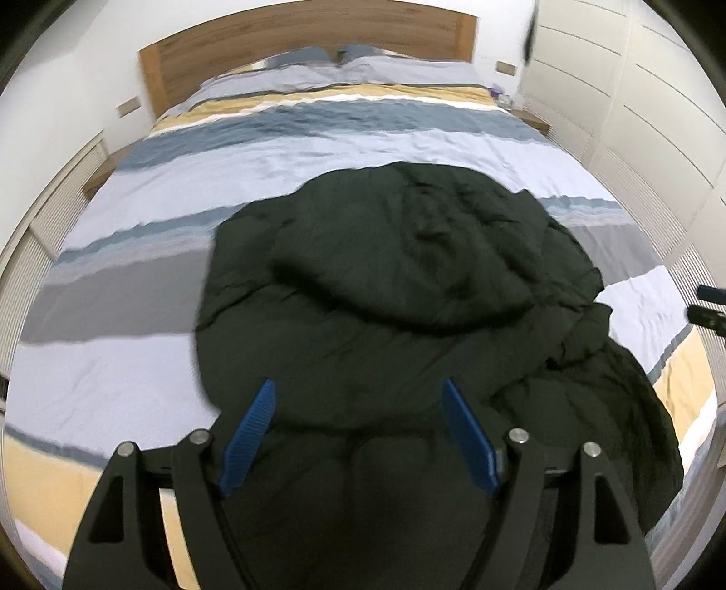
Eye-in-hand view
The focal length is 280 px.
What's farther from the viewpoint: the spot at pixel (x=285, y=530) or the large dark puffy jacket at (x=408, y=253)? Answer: The large dark puffy jacket at (x=408, y=253).
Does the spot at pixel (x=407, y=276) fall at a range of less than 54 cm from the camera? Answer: Yes.
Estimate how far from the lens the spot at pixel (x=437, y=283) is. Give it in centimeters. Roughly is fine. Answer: 23 cm.
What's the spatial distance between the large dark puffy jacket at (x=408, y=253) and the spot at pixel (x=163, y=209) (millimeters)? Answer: 541 mm.
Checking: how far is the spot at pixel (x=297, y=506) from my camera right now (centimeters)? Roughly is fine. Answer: 18 cm.
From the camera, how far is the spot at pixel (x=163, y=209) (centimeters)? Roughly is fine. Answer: 47 cm.
